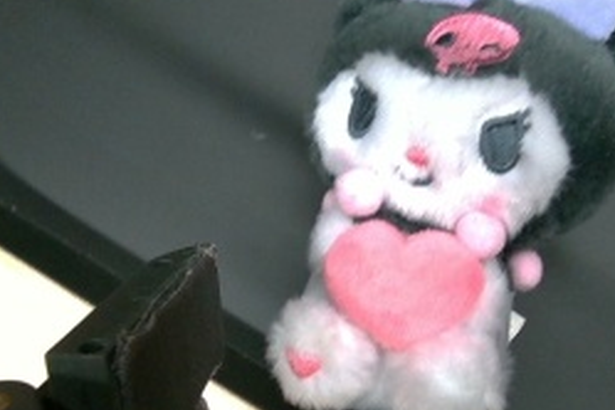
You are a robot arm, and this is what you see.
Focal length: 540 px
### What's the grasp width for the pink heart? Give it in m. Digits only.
0.029

